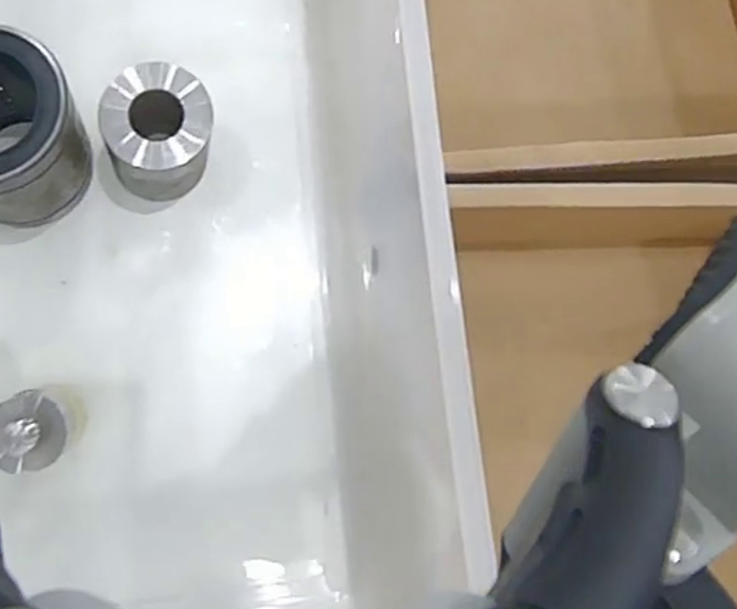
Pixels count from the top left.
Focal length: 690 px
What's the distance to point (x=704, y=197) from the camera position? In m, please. 0.243 metres
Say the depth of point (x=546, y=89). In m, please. 0.305 metres
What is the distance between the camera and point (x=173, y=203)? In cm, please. 26.5 centimetres
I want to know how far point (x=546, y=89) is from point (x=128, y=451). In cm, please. 23.1 centimetres
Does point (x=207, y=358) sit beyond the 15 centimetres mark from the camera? Yes
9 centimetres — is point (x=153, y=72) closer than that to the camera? No
